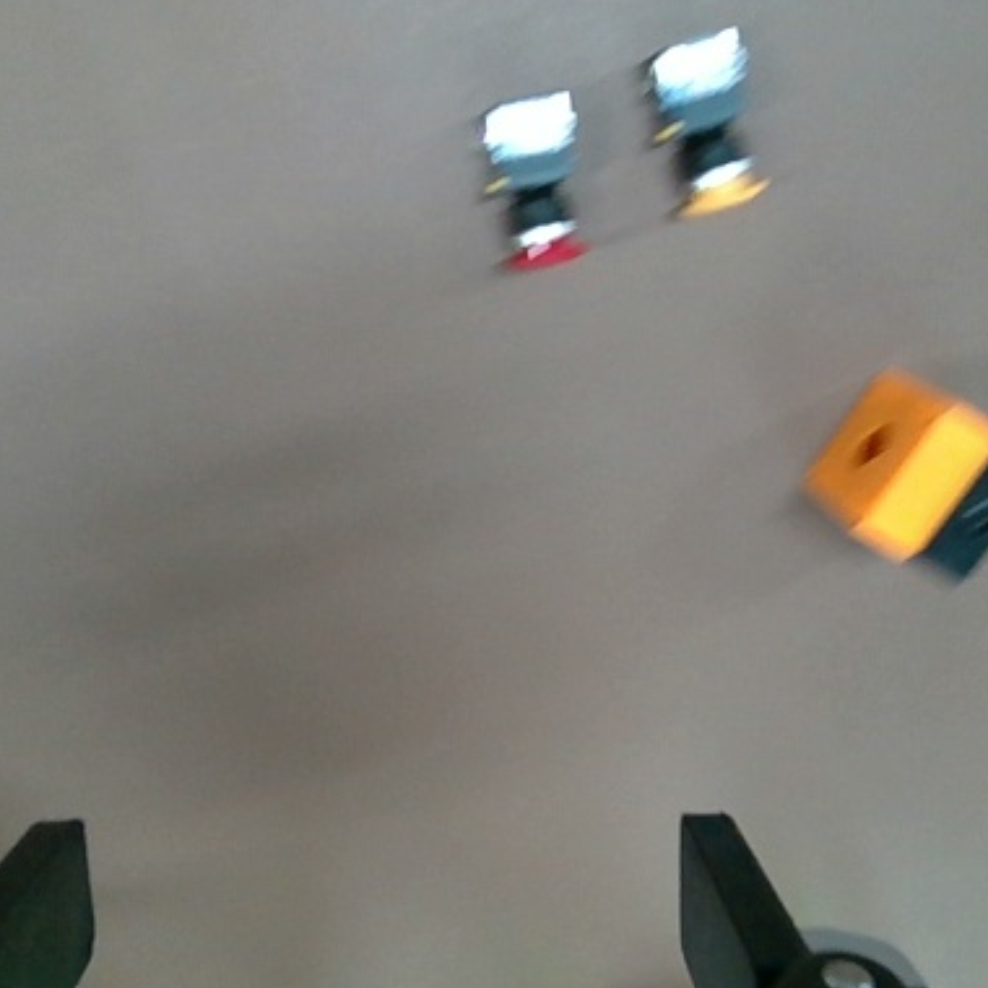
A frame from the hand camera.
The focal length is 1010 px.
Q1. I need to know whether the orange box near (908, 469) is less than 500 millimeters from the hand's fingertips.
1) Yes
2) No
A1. 1

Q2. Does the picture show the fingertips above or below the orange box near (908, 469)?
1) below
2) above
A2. 1

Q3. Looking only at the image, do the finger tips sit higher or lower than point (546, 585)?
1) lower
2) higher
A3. 1

